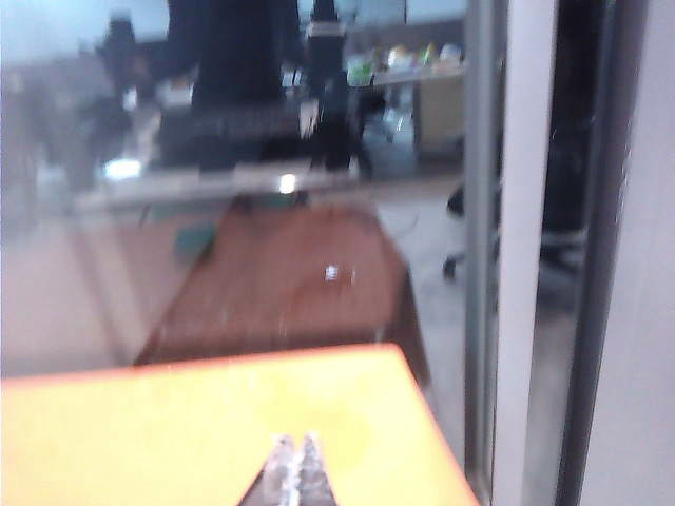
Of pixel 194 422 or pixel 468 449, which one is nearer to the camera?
pixel 194 422

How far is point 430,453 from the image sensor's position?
401mm

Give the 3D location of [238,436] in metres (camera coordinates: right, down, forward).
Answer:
(-0.094, 0.168, 0.435)

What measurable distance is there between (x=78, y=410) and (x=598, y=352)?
0.564 m

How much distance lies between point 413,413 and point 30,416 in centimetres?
38.4

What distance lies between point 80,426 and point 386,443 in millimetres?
296

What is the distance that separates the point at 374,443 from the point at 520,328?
0.187m

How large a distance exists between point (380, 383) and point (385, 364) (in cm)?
3.1

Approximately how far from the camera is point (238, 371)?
0.523 m

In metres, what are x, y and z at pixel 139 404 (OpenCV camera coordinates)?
(-0.207, 0.155, 0.489)

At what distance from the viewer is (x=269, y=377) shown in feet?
1.670

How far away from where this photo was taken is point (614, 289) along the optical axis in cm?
51.7

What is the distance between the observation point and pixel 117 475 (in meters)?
0.406

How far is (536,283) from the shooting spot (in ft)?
1.550

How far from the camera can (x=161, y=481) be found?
1.302 feet

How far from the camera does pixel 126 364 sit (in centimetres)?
56.5

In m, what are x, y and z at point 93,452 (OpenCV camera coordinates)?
(-0.225, 0.181, 0.433)

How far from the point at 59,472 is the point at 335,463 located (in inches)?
9.43

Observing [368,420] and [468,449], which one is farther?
[468,449]

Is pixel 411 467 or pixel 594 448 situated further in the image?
pixel 594 448

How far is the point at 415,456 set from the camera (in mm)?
398
